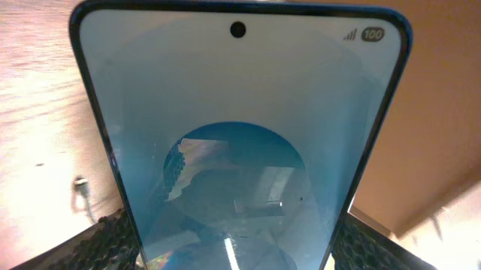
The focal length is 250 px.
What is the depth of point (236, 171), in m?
0.07
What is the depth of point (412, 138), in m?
0.78
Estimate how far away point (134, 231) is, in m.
0.09
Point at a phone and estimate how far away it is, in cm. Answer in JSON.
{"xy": [241, 88], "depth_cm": 6.0}
